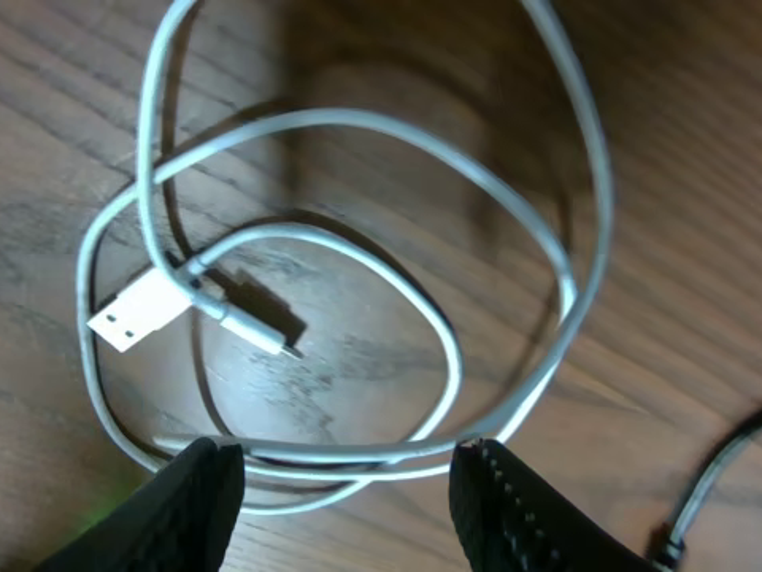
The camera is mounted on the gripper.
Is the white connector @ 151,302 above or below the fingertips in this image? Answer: above
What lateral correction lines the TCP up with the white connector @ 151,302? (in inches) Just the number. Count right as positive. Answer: -1.9
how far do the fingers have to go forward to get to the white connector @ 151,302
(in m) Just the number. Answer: 0.043
